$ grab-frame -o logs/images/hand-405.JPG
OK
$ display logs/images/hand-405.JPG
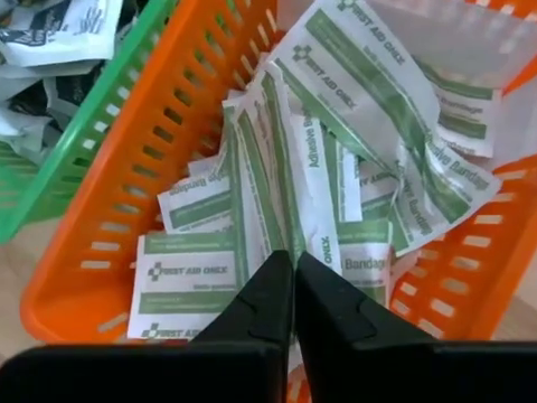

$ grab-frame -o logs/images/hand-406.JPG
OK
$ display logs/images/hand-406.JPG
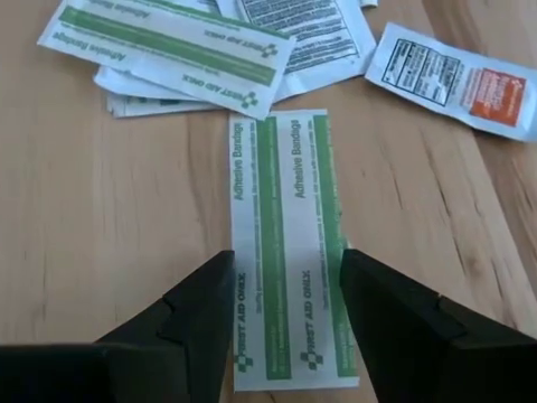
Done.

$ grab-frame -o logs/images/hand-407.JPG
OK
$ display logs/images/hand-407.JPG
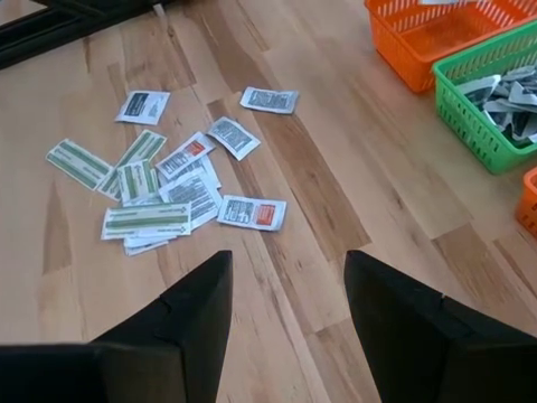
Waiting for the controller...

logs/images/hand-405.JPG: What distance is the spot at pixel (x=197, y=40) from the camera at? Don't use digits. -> Eleven centimetres.
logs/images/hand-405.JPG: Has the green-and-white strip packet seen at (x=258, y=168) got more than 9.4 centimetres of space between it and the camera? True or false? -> True.
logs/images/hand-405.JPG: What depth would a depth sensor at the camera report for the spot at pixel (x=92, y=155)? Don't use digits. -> Twelve centimetres.
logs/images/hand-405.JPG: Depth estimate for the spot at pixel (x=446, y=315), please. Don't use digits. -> Ten centimetres.
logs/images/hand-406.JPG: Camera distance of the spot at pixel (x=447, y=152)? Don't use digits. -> Ten centimetres.
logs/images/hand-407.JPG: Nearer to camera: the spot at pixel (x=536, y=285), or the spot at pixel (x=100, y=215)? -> The spot at pixel (x=536, y=285).
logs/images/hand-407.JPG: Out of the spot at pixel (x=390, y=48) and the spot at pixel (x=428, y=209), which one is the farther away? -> The spot at pixel (x=390, y=48).
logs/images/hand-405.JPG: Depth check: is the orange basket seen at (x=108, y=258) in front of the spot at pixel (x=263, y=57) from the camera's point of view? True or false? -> True.
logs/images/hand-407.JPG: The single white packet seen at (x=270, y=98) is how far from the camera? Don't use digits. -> Forty-one centimetres.
